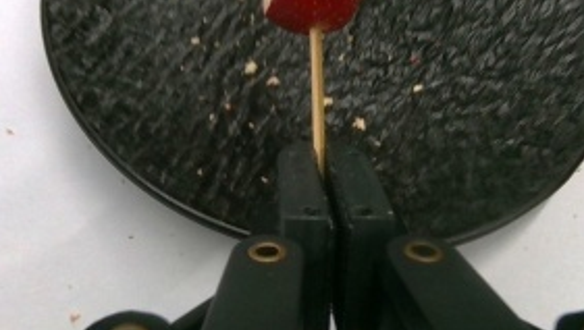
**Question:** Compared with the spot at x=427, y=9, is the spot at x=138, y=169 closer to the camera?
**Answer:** yes

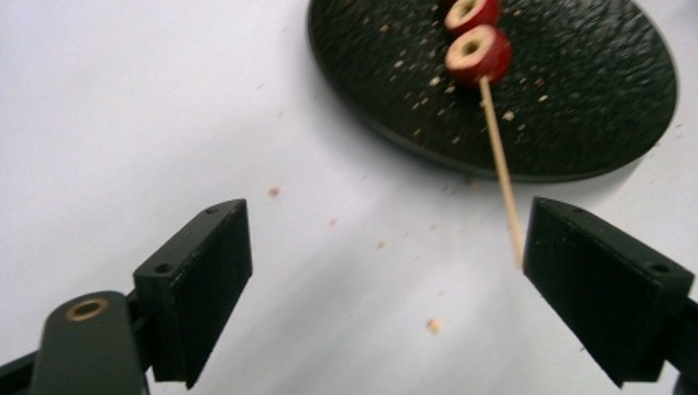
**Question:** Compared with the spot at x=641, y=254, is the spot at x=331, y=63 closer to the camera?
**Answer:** no

